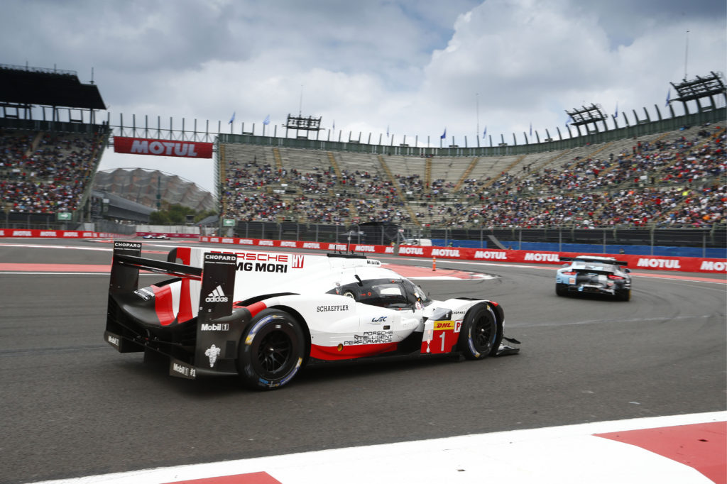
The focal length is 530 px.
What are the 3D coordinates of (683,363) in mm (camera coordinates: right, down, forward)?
(4041, 1529, 6707)

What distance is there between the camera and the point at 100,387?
4637 mm

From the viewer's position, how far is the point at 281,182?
169 feet

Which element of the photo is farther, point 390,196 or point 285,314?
point 390,196

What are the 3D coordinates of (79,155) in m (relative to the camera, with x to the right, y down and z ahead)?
(-27.57, -8.38, 51.59)

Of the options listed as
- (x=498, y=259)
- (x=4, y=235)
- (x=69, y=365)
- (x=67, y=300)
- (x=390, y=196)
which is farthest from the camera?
(x=390, y=196)

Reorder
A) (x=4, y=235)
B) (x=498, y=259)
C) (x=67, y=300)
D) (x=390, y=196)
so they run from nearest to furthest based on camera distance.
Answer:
(x=67, y=300) < (x=498, y=259) < (x=4, y=235) < (x=390, y=196)

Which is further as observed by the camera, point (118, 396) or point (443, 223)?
point (443, 223)

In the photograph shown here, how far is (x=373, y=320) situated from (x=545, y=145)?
55.6 metres

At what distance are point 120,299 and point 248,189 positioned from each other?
4600 centimetres

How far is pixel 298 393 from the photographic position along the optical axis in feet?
15.5

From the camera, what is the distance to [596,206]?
37812mm

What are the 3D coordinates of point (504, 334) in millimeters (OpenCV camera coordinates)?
(2234, 1469, 8414)

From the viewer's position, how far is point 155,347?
473cm

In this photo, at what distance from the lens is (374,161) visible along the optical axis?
5931 centimetres

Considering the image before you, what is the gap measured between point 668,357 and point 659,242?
24.3 m

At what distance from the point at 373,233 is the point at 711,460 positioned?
32.5 meters

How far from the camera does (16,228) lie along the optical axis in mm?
41375

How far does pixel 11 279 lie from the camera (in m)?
13.4

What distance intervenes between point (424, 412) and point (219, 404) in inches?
66.3

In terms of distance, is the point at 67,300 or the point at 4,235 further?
the point at 4,235

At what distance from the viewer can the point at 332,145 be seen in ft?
201

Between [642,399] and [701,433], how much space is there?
946 mm
